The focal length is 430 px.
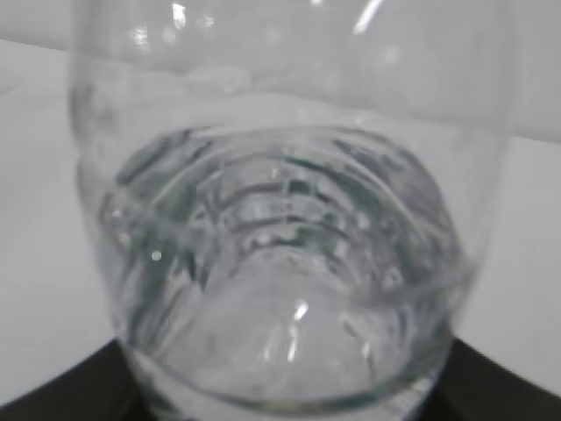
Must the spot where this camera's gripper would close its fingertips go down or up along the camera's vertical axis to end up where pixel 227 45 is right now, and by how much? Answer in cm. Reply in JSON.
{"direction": "up", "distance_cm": 17.9}

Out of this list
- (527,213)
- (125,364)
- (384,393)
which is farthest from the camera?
(527,213)

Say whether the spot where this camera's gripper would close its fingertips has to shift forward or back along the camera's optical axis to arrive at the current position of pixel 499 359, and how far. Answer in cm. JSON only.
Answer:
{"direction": "forward", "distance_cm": 12.0}

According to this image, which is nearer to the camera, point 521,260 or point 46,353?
point 46,353

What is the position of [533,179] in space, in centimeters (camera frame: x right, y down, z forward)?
(22.4, -1.4, 38.8)

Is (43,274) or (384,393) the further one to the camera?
(43,274)

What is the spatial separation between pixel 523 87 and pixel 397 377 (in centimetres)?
44.3

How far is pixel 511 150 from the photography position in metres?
0.429

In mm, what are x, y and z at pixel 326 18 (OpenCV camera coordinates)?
(41, -165, 405)

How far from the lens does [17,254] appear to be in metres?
0.292

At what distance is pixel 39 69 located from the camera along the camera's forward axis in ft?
1.809

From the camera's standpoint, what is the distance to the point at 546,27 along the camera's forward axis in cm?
40.4

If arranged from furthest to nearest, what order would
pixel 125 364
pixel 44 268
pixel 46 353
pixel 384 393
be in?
1. pixel 44 268
2. pixel 46 353
3. pixel 384 393
4. pixel 125 364

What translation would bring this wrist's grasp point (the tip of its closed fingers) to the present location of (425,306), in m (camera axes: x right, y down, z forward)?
(0.089, 0.043, 0.146)

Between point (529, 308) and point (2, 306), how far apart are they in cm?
32.0

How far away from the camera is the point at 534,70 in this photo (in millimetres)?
429

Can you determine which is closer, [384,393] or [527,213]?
[384,393]

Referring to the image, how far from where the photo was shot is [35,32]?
0.606 metres

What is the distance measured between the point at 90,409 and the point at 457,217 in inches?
12.85

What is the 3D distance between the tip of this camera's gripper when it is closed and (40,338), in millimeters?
188

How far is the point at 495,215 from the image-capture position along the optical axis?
0.344 metres

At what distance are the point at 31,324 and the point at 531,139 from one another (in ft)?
1.529

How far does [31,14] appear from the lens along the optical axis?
590 mm

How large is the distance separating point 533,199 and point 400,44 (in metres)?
0.182

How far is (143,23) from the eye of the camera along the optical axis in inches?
18.29

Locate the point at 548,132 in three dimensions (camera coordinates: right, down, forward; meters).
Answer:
(0.281, -0.066, 0.458)

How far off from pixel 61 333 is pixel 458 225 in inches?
11.04
